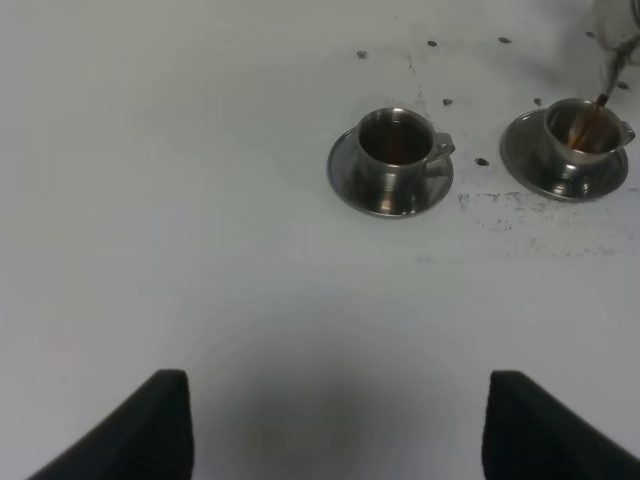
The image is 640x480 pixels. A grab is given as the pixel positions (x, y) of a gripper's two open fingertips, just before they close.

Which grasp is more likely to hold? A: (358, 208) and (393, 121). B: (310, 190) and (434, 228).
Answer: A

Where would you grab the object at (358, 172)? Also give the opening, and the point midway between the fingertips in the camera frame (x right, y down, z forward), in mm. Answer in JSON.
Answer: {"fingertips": [[326, 156], [446, 192]], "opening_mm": 89, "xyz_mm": [43, -50, 432]}

